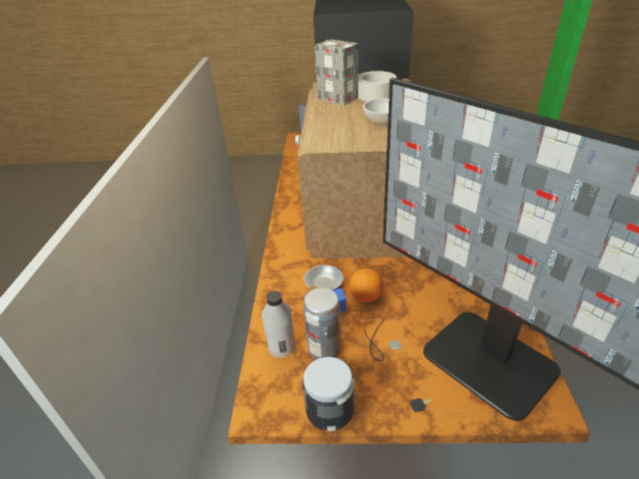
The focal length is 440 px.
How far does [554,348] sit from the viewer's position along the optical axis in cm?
170.2

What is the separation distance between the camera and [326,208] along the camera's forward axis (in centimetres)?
106.3

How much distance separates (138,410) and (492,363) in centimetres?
78.6

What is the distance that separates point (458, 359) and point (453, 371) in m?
0.032

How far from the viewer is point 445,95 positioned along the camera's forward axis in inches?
26.78

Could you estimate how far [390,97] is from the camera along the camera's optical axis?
30.14 inches

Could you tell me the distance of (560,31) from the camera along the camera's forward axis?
1.798 meters

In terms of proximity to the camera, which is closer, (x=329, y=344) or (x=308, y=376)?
(x=308, y=376)

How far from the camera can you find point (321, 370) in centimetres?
76.0

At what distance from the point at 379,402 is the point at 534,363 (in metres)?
0.314

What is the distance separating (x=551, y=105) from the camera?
1.892 m

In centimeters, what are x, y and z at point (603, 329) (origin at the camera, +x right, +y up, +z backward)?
(41.9, -13.3, -64.9)

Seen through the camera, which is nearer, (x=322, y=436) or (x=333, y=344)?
(x=322, y=436)

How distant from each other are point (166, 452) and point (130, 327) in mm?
406

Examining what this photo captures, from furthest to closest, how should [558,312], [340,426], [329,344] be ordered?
[329,344], [340,426], [558,312]

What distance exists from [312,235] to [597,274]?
0.646m

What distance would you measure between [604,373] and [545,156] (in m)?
1.379

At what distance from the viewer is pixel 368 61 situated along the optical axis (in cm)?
156.6

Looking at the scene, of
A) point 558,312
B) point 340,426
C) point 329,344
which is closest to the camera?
point 558,312

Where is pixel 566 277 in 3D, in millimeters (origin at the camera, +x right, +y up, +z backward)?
(370, -58, -658)

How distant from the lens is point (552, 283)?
68.1 cm

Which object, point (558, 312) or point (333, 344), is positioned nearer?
point (558, 312)

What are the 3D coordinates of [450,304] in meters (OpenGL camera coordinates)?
(0.300, -0.149, -1.003)
